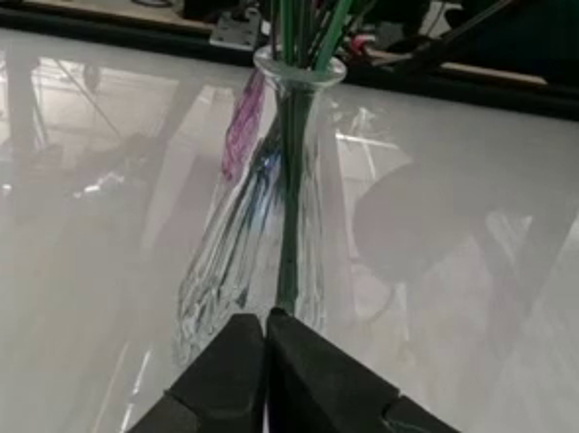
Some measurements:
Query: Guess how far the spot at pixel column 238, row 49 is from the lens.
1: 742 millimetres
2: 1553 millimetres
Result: 1
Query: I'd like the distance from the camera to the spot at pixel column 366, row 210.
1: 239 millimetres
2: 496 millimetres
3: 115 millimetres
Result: 2
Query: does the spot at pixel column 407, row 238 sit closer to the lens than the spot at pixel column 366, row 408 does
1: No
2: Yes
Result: 1
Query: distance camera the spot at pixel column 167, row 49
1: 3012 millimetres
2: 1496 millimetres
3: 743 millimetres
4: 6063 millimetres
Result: 3
